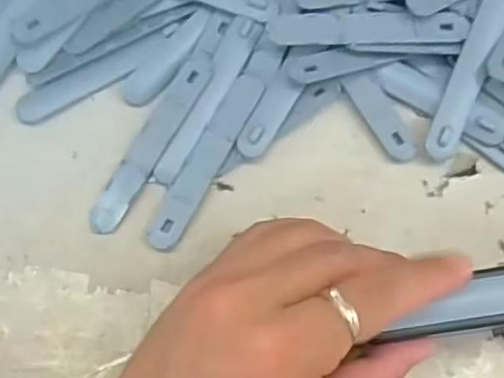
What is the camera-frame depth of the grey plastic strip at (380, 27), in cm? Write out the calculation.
Edge pixels: (267, 31), (470, 25)
Actual size across the line of sight ~ 9.7 cm
Size in the image = sqrt((470 - 267)**2 + (31 - 25)**2) = 203 px
Focal length ~ 610 px
Depth = focal length * actual size / size in the image = 610 * 9.7 / 203 = 29.1 cm
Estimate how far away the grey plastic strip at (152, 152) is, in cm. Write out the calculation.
Edge pixels: (204, 55), (95, 232)
Actual size across the line of sight ~ 9.9 cm
Size in the image = sqrt((204 - 95)**2 + (232 - 55)**2) = 208 px
Depth = focal length * actual size / size in the image = 610 * 9.9 / 208 = 29.0 cm
